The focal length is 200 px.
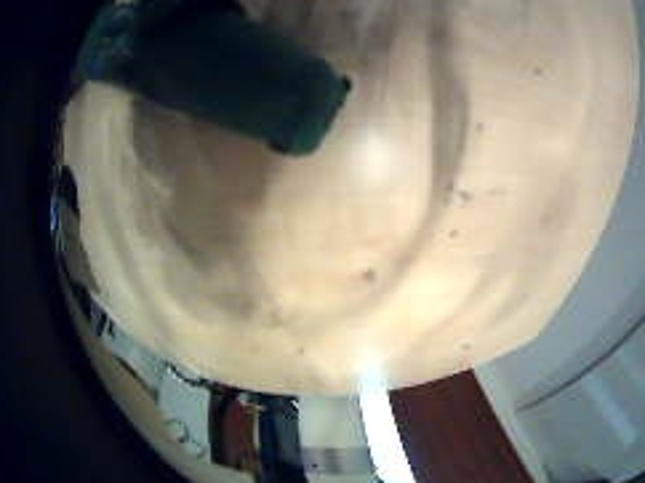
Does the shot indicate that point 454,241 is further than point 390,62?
Yes

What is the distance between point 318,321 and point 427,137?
5.00 inches

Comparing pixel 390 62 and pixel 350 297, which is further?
pixel 350 297

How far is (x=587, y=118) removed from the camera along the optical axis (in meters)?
0.029

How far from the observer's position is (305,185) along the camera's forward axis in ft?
0.276

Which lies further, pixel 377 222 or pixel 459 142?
pixel 377 222

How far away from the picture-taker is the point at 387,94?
0.058m

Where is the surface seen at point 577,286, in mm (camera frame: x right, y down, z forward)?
(455, 137, 178)

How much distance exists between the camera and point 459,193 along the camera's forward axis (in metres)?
0.076

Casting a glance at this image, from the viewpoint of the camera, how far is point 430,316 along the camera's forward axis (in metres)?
0.131

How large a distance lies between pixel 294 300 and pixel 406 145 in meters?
0.105

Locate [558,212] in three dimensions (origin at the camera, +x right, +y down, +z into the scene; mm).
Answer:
(155, -9, 71)

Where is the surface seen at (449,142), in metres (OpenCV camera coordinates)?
(0.050, -0.040, 0.064)

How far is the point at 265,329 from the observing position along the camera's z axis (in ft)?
0.494

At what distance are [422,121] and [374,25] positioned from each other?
42 mm

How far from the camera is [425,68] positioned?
4.9 centimetres

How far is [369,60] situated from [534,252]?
165 millimetres

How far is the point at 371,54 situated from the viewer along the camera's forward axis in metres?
0.051

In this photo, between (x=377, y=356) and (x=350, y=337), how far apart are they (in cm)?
4.4

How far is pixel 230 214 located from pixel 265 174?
0.093 feet

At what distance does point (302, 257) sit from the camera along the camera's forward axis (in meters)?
0.106
